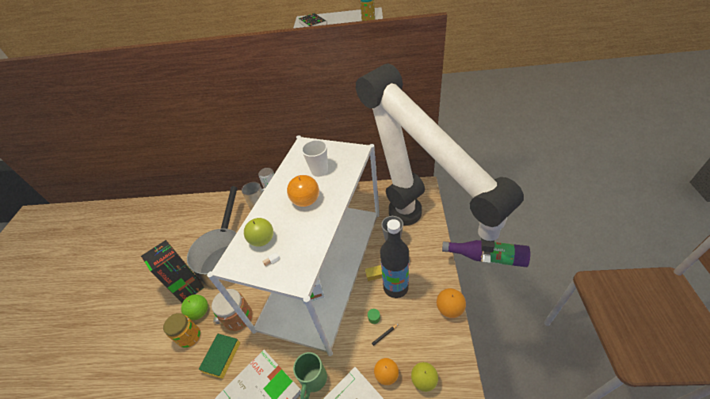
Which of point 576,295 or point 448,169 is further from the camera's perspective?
point 576,295

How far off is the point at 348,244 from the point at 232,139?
0.607m

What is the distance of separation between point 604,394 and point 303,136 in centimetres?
149.3

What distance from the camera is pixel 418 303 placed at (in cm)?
102.8

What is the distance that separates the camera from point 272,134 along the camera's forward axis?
1.341 meters

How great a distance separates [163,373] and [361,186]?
2.795 ft

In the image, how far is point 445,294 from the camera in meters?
0.963

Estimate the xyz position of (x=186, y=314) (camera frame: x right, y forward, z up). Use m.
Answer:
(-0.481, 1.022, -0.329)

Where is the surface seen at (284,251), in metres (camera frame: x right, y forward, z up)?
(-0.159, 0.811, -0.118)

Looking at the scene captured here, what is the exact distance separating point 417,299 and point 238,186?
0.922 meters

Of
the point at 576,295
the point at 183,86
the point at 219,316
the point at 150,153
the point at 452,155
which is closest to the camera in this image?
the point at 452,155

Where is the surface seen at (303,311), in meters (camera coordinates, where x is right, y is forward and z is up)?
(-0.150, 1.032, -0.323)

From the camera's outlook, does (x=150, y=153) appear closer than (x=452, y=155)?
No

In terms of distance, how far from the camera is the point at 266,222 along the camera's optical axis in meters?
0.807

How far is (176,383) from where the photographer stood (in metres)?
0.947

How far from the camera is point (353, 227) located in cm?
122.0

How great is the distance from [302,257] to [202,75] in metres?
0.751

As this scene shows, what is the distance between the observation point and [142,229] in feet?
4.368

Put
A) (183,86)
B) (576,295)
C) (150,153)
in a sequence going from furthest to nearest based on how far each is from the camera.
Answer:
(576,295), (150,153), (183,86)

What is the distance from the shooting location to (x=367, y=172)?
1.482 metres

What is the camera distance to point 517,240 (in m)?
2.160

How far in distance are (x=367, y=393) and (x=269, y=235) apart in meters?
0.453
